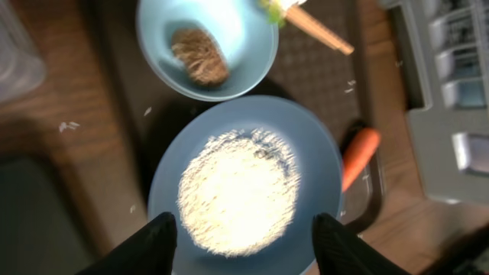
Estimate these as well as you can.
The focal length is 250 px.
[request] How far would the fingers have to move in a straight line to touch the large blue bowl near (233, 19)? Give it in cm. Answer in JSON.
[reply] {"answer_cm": 22.4}
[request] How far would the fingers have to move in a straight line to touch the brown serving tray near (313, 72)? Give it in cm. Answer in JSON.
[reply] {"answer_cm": 25.6}
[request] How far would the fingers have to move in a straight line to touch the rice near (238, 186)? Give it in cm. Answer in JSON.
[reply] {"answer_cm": 18.5}
